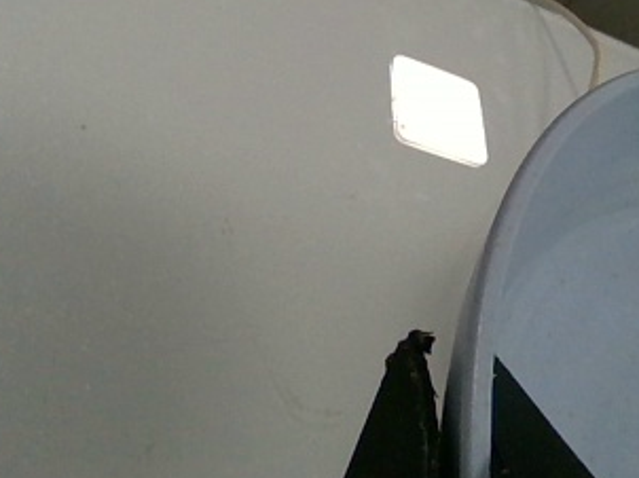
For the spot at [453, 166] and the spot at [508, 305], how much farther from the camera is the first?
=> Around 432 millimetres
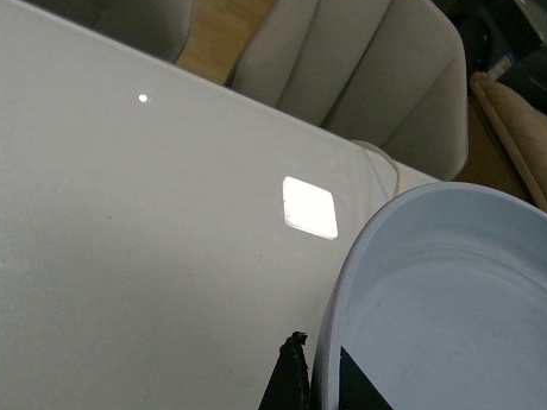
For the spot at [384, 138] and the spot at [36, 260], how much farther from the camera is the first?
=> Around 556 millimetres
